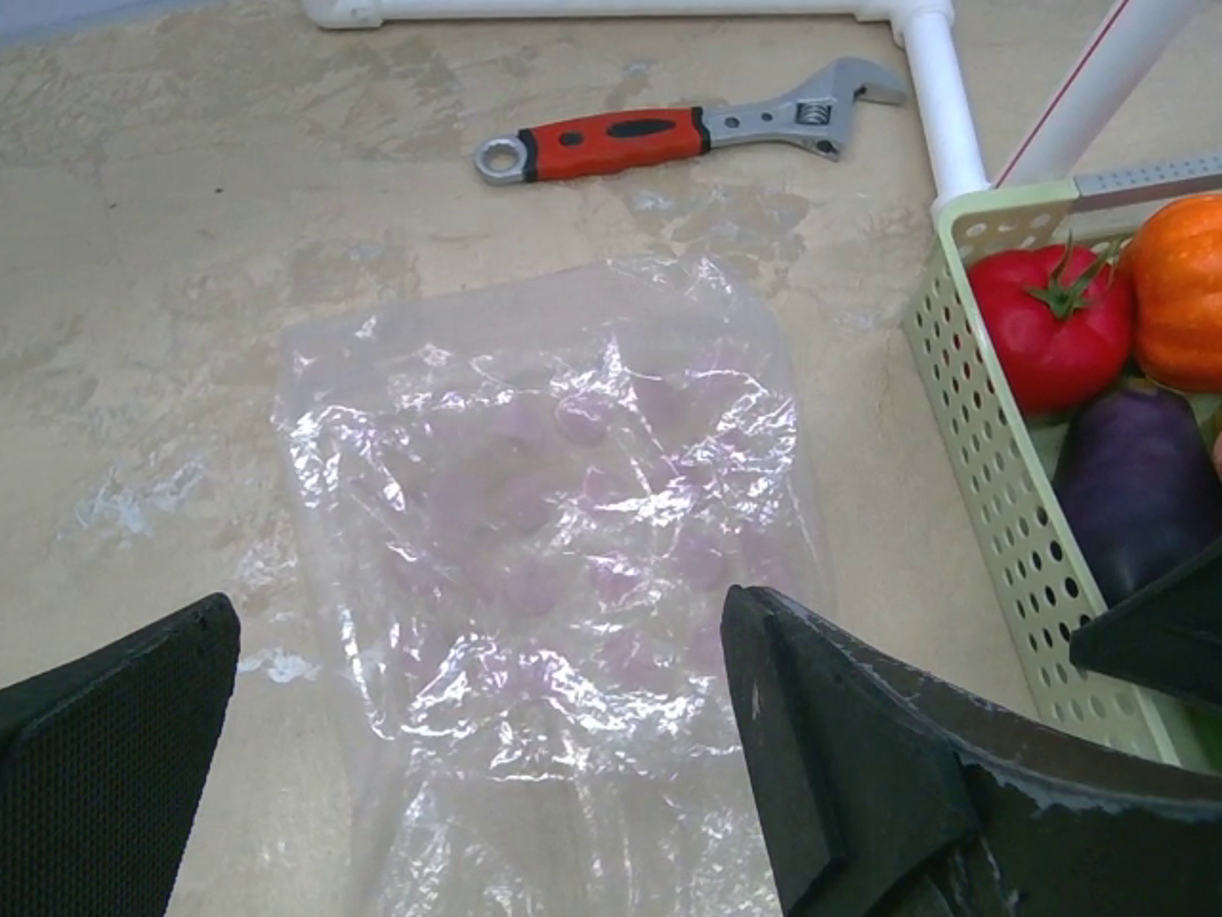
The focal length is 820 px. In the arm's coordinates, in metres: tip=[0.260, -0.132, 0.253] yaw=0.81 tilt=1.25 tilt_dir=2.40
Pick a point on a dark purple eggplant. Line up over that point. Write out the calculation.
Dark purple eggplant: at (1138, 488)
Going straight down, the gripper lands at: (535, 733)
Error right in the picture ≈ 0.249 m
Error up in the picture ≈ 0.089 m
Picture right, in the arm's axes = (cos(yaw), sin(yaw)) = (cos(0.81), sin(0.81)) = (0.689, 0.724)
Picture up, in the arm's axes = (-sin(yaw), cos(yaw)) = (-0.724, 0.689)
Move = error right × picture right + error up × picture up = 0.249 × (0.689, 0.724) + 0.089 × (-0.724, 0.689) = (0.107, 0.242) m
New position = tip + move = (0.260, -0.132) + (0.107, 0.242) = (0.367, 0.110) m
Length of the move = √(0.107² + 0.242²) = 0.265 m
Already lined up (within 0.02 m)? 0.265 ≥ 0.02, so no
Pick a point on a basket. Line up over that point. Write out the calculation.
Basket: at (1093, 209)
Going straight down, the gripper lands at: (535, 733)
Error right in the picture ≈ 0.251 m
Error up in the picture ≈ 0.215 m
Picture right, in the arm's axes = (cos(yaw), sin(yaw)) = (cos(0.81), sin(0.81)) = (0.689, 0.724)
Picture up, in the arm's axes = (-sin(yaw), cos(yaw)) = (-0.724, 0.689)
Move = error right × picture right + error up × picture up = 0.251 × (0.689, 0.724) + 0.215 × (-0.724, 0.689) = (0.017, 0.330) m
New position = tip + move = (0.260, -0.132) + (0.017, 0.330) = (0.277, 0.198) m
Length of the move = √(0.017² + 0.330²) = 0.330 m
Already lined up (within 0.02 m)? 0.330 ≥ 0.02, so no
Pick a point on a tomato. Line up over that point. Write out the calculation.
Tomato: at (1054, 297)
Going straight down, the gripper lands at: (535, 733)
Error right in the picture ≈ 0.231 m
Error up in the picture ≈ 0.178 m
Picture right, in the arm's axes = (cos(yaw), sin(yaw)) = (cos(0.81), sin(0.81)) = (0.689, 0.724)
Picture up, in the arm's axes = (-sin(yaw), cos(yaw)) = (-0.724, 0.689)
Move = error right × picture right + error up × picture up = 0.231 × (0.689, 0.724) + 0.178 × (-0.724, 0.689) = (0.030, 0.290) m
New position = tip + move = (0.260, -0.132) + (0.030, 0.290) = (0.290, 0.158) m
Length of the move = √(0.030² + 0.290²) = 0.292 m
Already lined up (within 0.02 m)? 0.292 ≥ 0.02, so no
